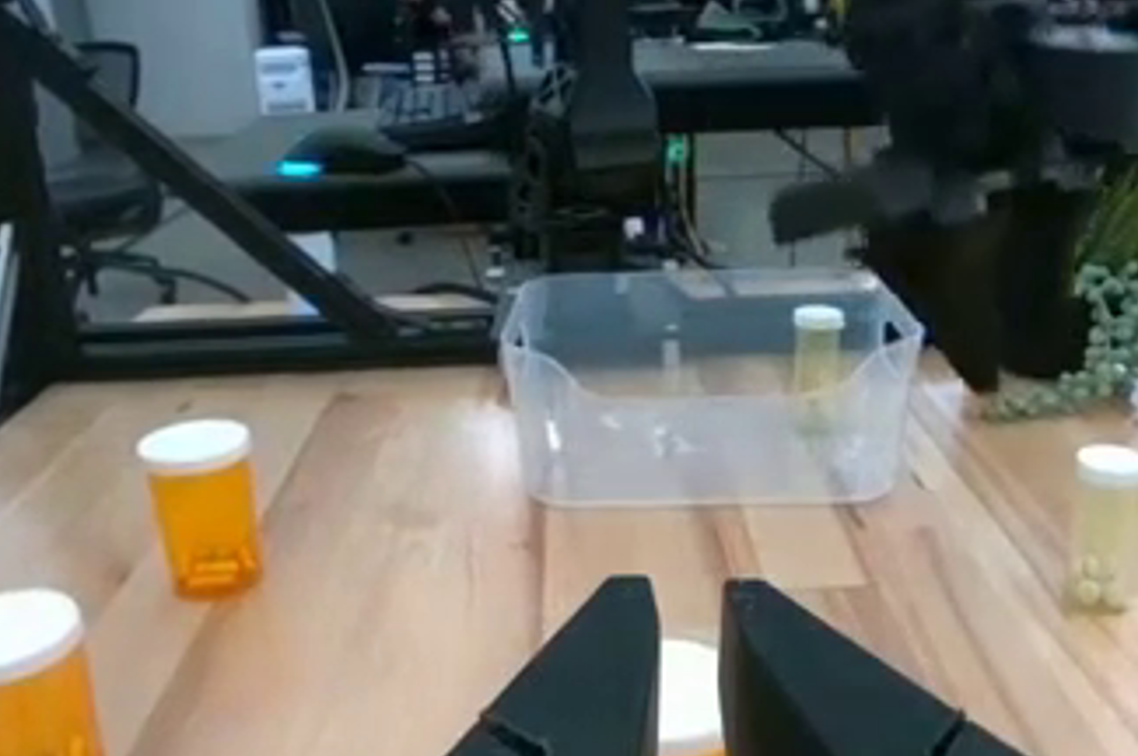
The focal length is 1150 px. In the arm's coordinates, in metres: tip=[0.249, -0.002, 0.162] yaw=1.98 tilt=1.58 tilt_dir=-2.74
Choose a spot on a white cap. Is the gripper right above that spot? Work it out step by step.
White cap: at (5, 635)
Going straight down, the gripper lands: below the picture
Error right in the picture ≈ -0.184 m
Error up in the picture ≈ 0.196 m
Picture right, in the arm's axes = (cos(yaw), sin(yaw)) = (cos(1.98), sin(1.98)) = (-0.398, 0.917)
Picture up, in the arm's axes = (-sin(yaw), cos(yaw)) = (-0.917, -0.398)
Move = error right × picture right + error up × picture up = -0.184 × (-0.398, 0.917) + 0.196 × (-0.917, -0.398) = (-0.106, -0.247) m
Goal = tip + move = (0.249, -0.002) + (-0.106, -0.247) = (0.143, -0.249) m
Distance to move = √((-0.106)² + (-0.247)²) = 0.269 m
Lined up (within 0.02 m)? 0.269 ≥ 0.02, so no
